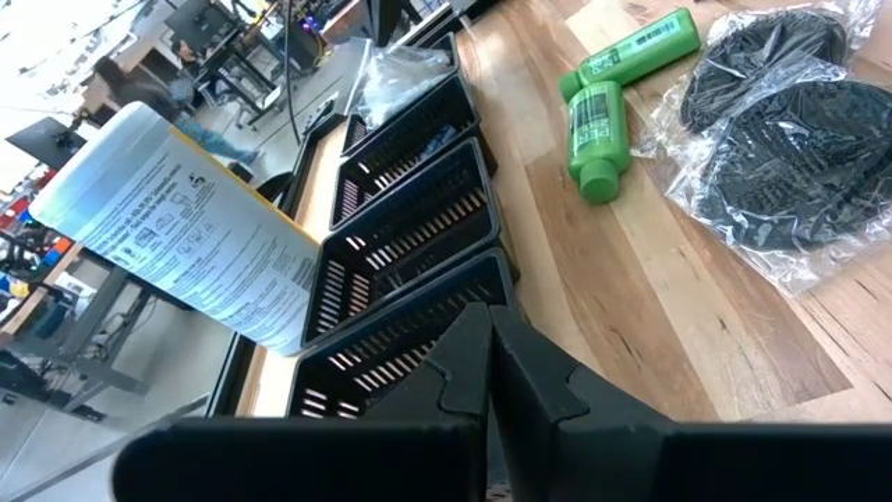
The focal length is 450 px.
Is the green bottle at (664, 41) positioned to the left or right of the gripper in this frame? right
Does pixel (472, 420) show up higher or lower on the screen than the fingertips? lower
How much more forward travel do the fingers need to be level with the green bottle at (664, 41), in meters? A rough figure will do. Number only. 0.24
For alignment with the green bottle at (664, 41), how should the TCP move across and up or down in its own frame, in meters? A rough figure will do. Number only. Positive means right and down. [0.14, -0.09]
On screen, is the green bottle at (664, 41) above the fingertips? yes
